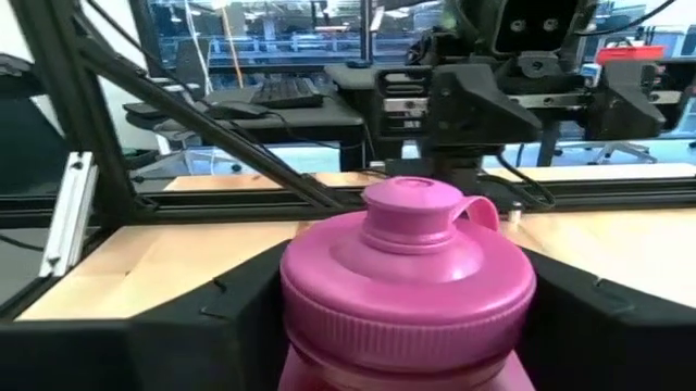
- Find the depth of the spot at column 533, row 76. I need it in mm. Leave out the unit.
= 237
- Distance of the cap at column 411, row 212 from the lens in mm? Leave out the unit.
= 76
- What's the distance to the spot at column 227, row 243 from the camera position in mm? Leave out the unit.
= 405
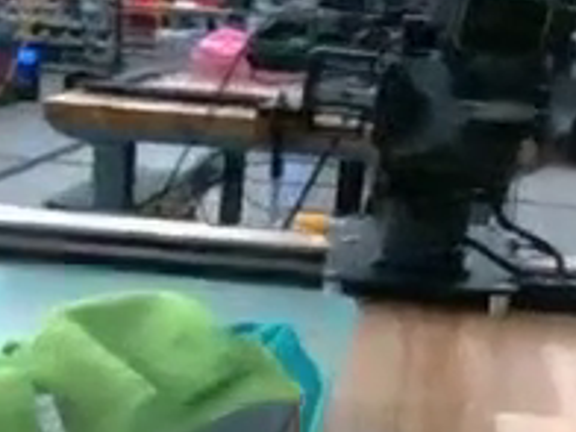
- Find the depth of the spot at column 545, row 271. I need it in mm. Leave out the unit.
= 656
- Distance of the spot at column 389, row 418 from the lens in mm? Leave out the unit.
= 476
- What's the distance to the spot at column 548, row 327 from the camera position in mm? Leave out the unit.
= 611
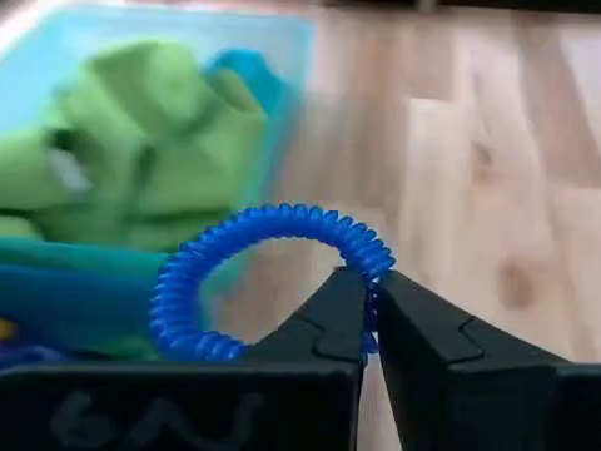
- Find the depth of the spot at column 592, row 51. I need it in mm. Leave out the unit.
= 380
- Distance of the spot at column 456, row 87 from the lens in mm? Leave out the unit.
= 357
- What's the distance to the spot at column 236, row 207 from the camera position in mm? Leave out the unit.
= 247
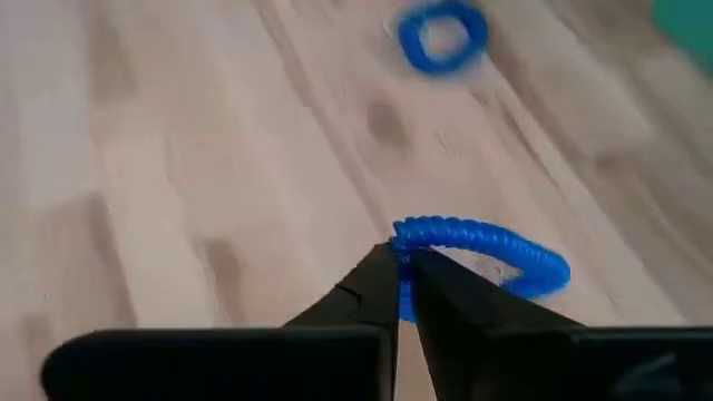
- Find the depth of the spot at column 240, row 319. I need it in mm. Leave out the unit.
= 204
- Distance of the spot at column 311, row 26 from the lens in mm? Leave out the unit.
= 255
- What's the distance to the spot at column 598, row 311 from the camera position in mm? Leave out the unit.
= 186
